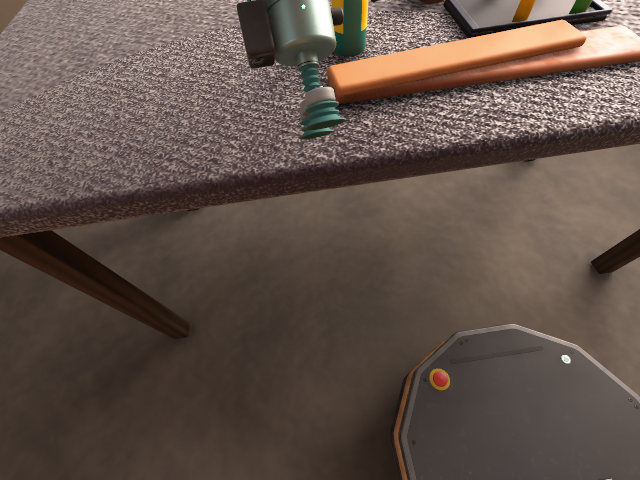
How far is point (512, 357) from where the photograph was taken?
0.748 meters

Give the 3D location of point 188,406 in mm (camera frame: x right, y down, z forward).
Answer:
(-413, 522, 968)

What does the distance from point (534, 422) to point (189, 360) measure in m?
0.980

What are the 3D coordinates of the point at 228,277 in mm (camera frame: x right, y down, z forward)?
(-353, 145, 1191)

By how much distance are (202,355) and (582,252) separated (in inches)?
56.02

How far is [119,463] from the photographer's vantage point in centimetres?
90.3

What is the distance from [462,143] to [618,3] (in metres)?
0.486

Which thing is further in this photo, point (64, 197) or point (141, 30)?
point (141, 30)

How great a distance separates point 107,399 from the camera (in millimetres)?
994

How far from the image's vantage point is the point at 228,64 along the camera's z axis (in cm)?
53.4

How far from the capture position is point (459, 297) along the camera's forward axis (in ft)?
3.583

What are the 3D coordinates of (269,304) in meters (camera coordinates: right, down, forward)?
(-0.184, 0.235, 1.124)

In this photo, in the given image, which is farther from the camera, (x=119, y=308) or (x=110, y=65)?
(x=119, y=308)

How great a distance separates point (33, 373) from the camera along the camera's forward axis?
3.448 ft

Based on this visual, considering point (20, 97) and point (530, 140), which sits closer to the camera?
point (530, 140)

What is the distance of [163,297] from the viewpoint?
1165 millimetres

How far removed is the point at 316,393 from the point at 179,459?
43.4 centimetres

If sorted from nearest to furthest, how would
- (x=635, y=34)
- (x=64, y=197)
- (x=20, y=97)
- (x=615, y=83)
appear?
(x=64, y=197), (x=615, y=83), (x=635, y=34), (x=20, y=97)

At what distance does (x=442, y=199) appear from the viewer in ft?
4.318

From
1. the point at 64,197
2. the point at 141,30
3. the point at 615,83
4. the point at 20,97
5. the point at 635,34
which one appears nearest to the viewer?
the point at 64,197

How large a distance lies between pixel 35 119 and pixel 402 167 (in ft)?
1.877

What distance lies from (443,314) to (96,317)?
125.5cm

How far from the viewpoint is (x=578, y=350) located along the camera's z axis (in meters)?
0.747
